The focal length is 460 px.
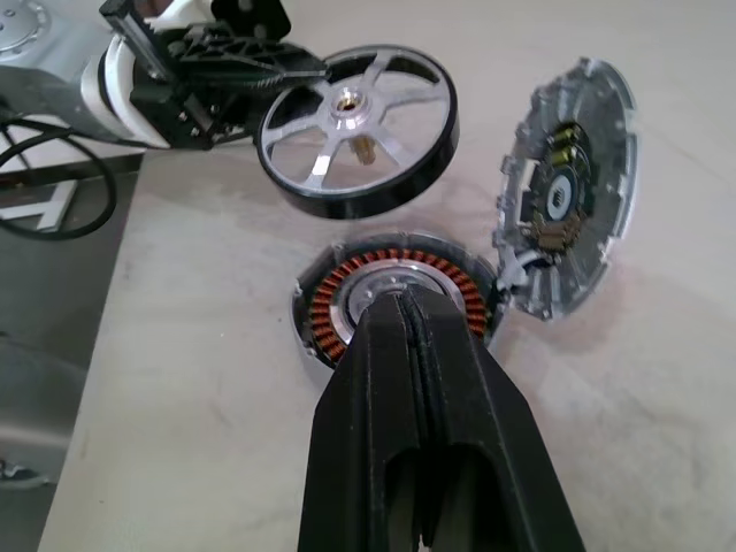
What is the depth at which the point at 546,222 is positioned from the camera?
0.553 feet

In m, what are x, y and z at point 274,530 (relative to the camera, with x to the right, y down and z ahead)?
(-0.031, 0.091, 0.161)

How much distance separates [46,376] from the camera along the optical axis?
0.392 meters

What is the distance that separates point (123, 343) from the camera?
223 mm

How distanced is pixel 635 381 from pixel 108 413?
0.228 meters

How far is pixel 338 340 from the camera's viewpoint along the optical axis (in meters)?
0.189

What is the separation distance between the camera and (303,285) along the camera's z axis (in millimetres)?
205

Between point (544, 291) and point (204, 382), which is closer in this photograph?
point (544, 291)

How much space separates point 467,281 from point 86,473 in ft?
0.576

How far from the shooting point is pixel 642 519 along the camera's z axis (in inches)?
6.21

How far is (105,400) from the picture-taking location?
7.90 inches

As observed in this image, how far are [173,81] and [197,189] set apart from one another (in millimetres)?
105

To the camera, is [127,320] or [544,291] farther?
[127,320]

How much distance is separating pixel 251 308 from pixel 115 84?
13.2 centimetres

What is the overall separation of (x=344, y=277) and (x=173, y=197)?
0.163m

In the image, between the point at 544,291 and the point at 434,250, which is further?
the point at 434,250

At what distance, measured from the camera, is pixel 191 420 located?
0.632ft

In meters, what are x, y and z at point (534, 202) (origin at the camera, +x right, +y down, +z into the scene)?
(0.068, -0.029, 0.179)

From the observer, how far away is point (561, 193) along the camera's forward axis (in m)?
0.160

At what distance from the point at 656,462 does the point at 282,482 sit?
0.142 metres

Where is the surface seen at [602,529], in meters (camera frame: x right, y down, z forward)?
(0.083, 0.088, 0.156)
